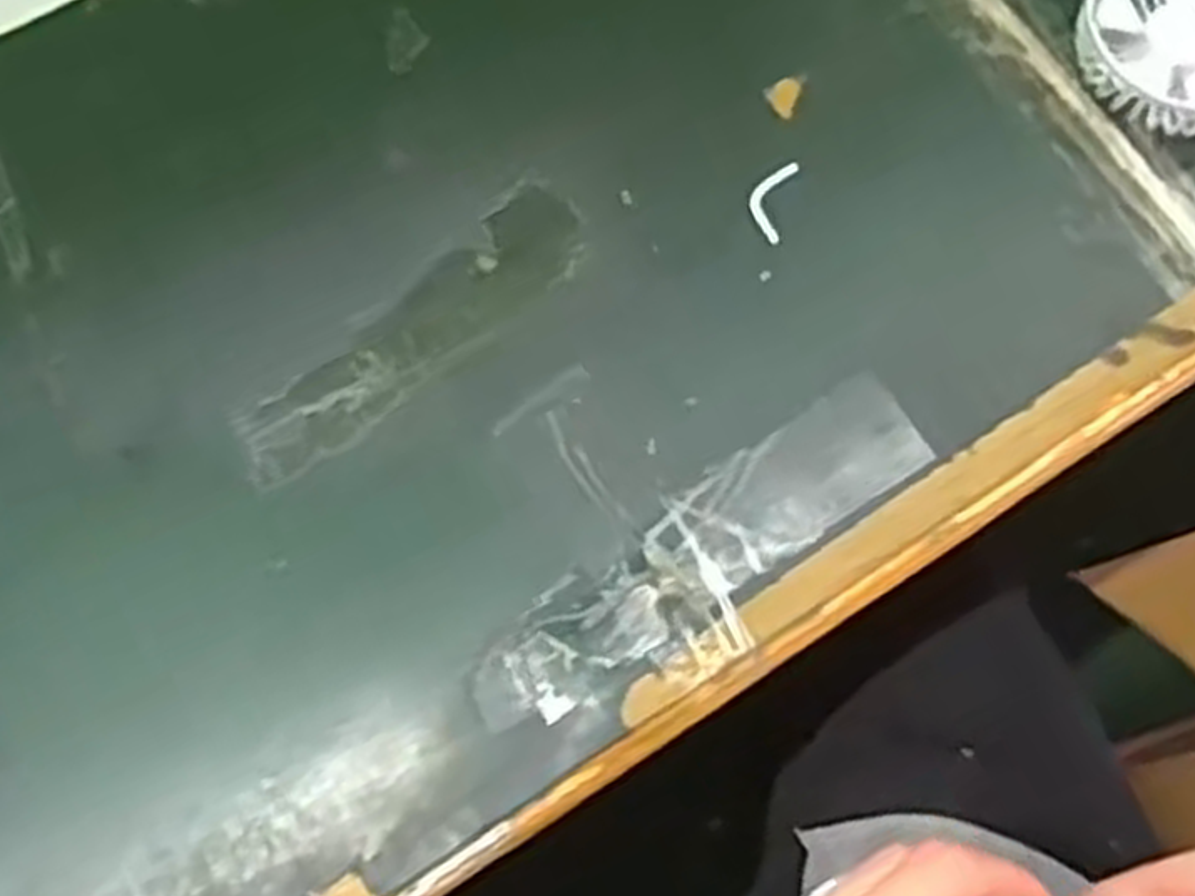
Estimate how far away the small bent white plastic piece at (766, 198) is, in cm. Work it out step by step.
Endpoints: (794, 160), (771, 247)
True size ~ 3.8 cm
Apparent size = sqrt((794 - 771)**2 + (247 - 160)**2) = 90 px
Focal length ~ 1300 px
Distance from the camera = focal length * true size / apparent size = 1300 * 3.8 / 90 = 54.9 cm
